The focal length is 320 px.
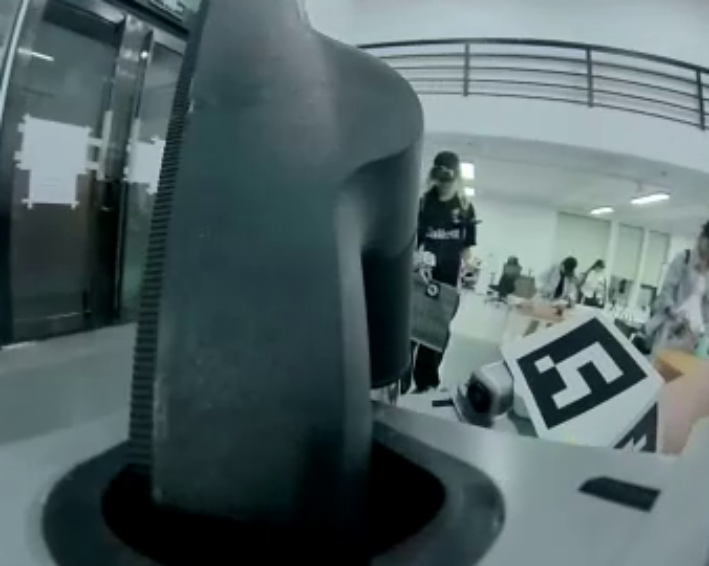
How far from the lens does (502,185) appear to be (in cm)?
452.0

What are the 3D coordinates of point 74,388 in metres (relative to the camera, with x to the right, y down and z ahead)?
(-1.472, 0.646, 1.272)

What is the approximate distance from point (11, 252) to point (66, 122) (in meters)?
0.939

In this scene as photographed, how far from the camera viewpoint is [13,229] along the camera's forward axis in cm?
119.2

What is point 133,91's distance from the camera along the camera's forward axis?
1.685 m

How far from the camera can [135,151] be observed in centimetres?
186.7

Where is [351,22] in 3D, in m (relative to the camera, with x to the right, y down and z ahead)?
(0.171, -3.837, 3.868)

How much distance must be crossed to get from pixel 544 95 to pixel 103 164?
4558 millimetres

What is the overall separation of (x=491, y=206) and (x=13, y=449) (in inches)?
215.07

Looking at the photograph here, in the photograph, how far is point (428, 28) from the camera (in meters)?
3.608

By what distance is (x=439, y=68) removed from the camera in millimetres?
3709

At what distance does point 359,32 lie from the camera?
397.4 centimetres

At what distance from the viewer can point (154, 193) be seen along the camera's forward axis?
7.004ft

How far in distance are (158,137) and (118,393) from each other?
1.952 m

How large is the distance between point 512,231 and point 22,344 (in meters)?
5.613

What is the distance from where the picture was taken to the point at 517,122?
3.466 m

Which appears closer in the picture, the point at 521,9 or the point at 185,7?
the point at 185,7

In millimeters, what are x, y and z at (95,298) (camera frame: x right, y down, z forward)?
(-1916, 172, 1874)

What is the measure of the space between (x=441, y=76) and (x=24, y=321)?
16.686ft

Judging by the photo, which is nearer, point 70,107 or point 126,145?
point 70,107

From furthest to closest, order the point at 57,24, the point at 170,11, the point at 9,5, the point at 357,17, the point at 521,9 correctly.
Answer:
the point at 357,17 → the point at 521,9 → the point at 170,11 → the point at 57,24 → the point at 9,5

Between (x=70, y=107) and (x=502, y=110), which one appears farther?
(x=502, y=110)

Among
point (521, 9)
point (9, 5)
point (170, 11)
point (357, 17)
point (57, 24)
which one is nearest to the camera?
point (9, 5)
